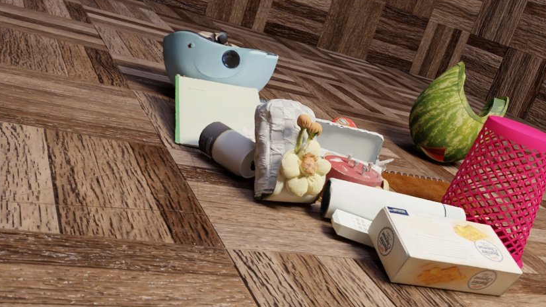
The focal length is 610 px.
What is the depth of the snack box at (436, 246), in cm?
89.4
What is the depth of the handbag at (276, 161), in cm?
97.9
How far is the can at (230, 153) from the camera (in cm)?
104.5
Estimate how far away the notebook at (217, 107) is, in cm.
120.7
